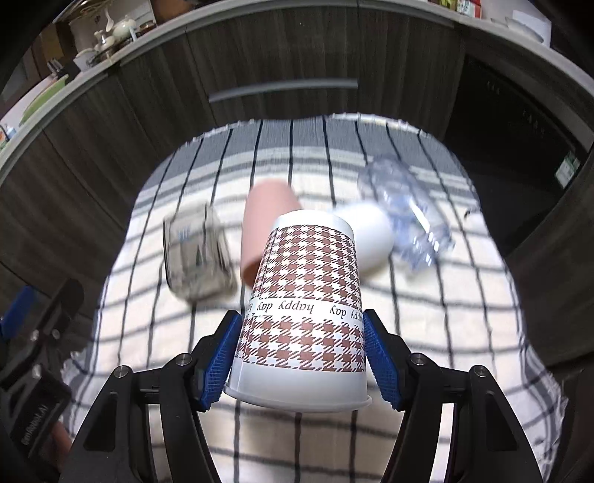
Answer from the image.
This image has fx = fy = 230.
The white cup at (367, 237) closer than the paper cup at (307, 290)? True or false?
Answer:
false
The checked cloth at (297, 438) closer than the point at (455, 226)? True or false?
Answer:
true
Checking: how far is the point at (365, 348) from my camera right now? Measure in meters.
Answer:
0.100 m
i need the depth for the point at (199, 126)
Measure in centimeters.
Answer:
82.4 cm
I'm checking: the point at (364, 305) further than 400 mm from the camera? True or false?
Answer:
false
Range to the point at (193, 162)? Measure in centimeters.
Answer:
36.9 cm
